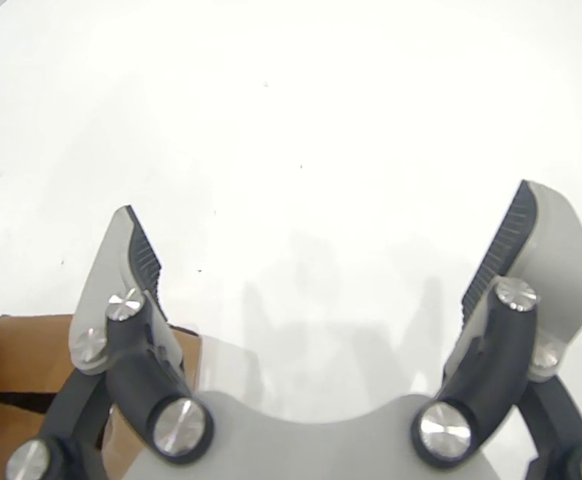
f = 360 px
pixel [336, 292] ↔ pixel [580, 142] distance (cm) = 21.3
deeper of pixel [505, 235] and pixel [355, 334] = pixel [355, 334]
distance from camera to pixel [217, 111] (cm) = 33.0
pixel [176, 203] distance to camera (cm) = 29.7
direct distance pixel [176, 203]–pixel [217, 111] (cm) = 10.1
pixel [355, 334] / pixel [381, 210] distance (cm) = 8.8
